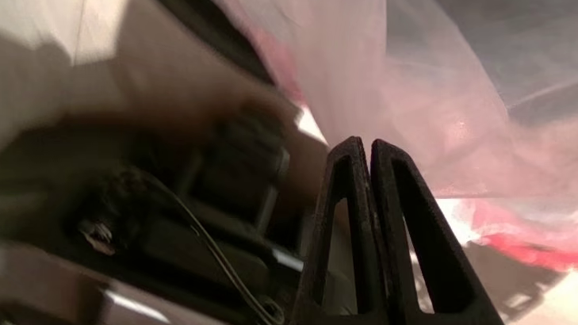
Input: How far back from the lens is the surface at (111, 235)? I need it in centimetres. Answer in JSON.
Output: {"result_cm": 36.2}
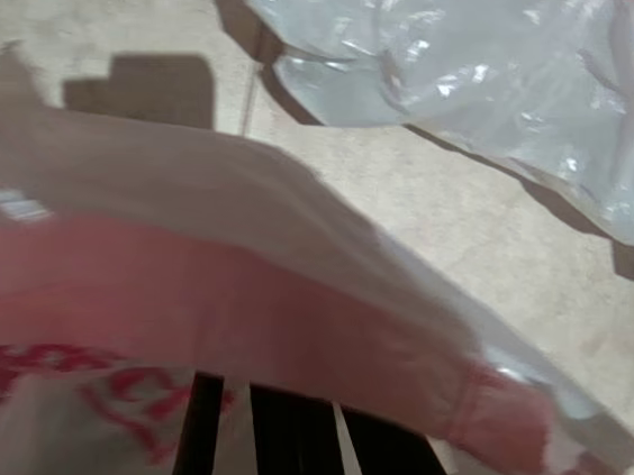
Input: How far back from the lens is the surface at (609, 335)? I need it in centimetres. Answer in JSON.
Output: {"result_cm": 39.7}
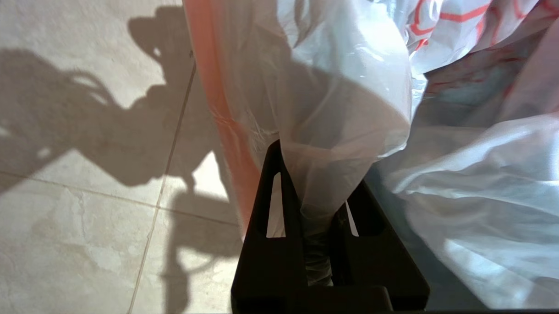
Input: How far back from the lens is the surface at (157, 146)? I need it in centimetres. Answer in JSON.
Output: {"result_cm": 35.5}
